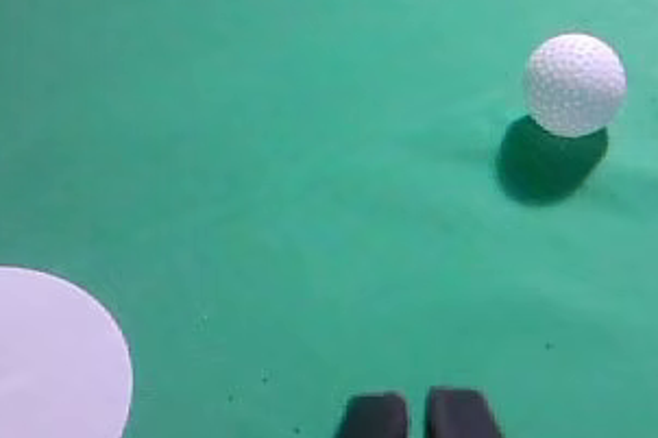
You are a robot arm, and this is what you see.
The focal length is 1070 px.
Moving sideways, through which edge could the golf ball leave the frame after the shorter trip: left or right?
right

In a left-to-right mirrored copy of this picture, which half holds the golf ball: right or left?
left

